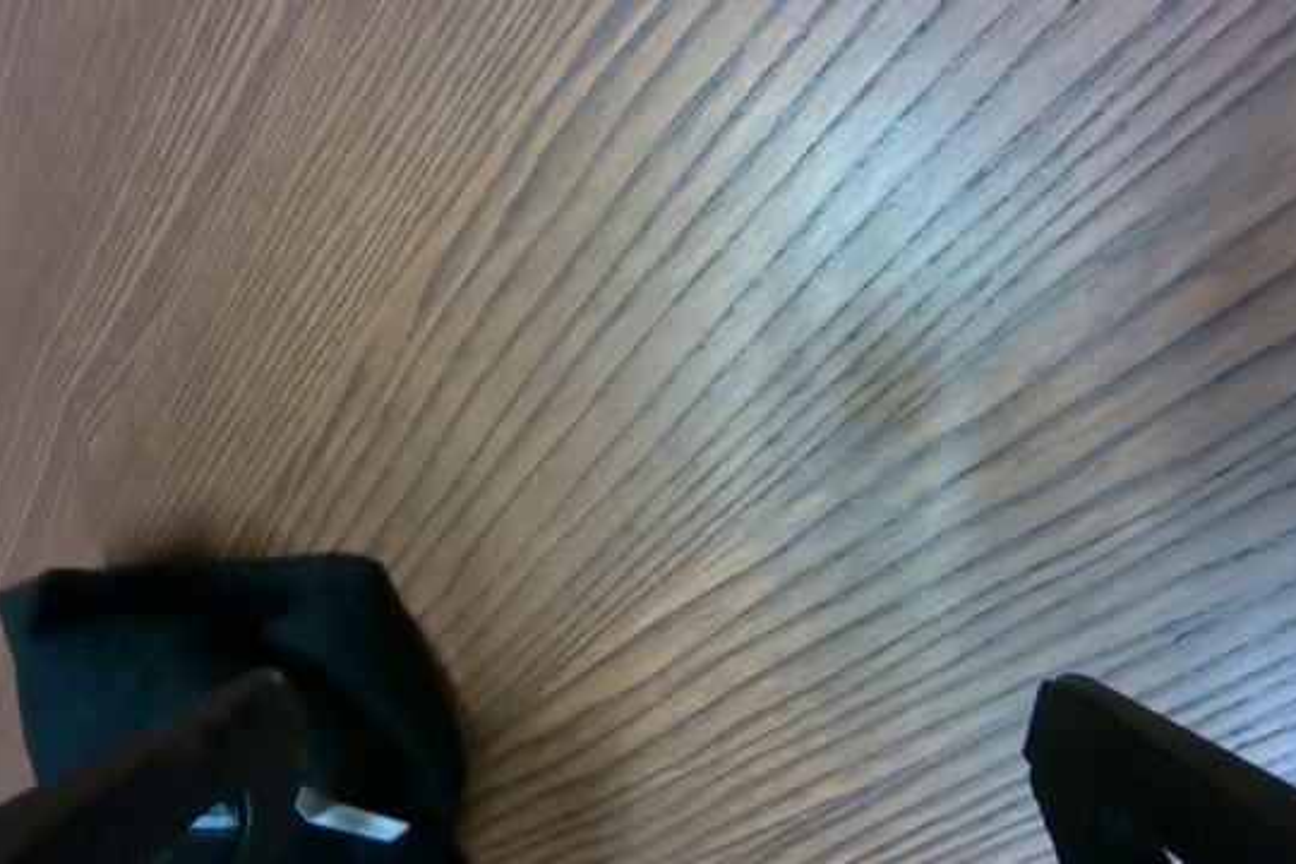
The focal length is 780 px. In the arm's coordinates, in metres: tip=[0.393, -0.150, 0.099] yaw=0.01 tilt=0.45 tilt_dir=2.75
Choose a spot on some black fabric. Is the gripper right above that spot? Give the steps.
Black fabric: pixel (104, 685)
Where the gripper would land: (848, 470)
Offset right in the picture ~ -0.249 m
Offset up in the picture ~ -0.103 m
Picture right, in the arm's axes = (cos(yaw), sin(yaw)) = (cos(0.01), sin(0.01)) = (1.000, 0.010)
Picture up, in the arm's axes = (-sin(yaw), cos(yaw)) = (-0.010, 1.000)
Move = offset right * picture right + offset up * picture up = -0.249 * (1.000, 0.010) + (-0.103) * (-0.010, 1.000) = (-0.248, -0.105) m
Goal = tip + move = (0.393, -0.150) + (-0.248, -0.105) = (0.145, -0.255) m
Length of the move = sqrt((-0.248)**2 + (-0.105)**2) = 0.269 m
Lined up (within 0.02 m)? 0.269 >= 0.02, so no
